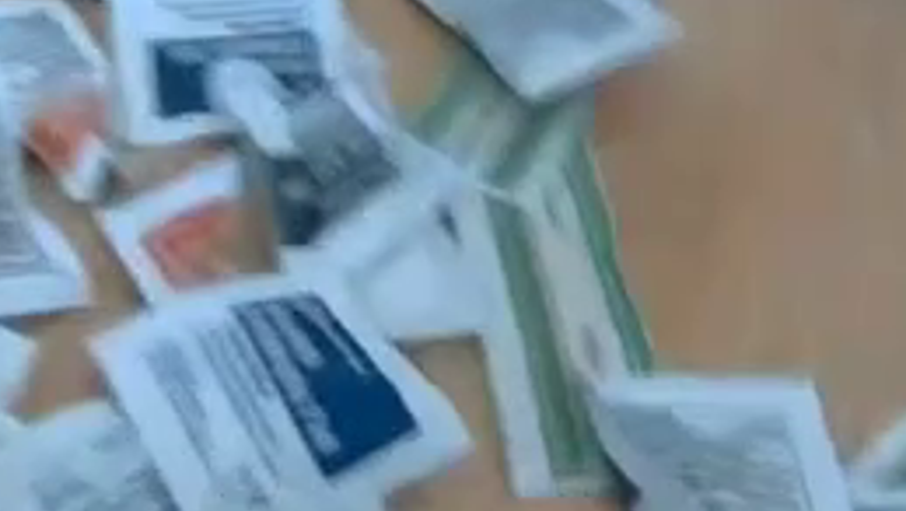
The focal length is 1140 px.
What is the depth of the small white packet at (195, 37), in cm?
25.3
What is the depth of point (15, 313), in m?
0.213
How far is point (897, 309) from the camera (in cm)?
23.1
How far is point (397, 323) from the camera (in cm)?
21.7
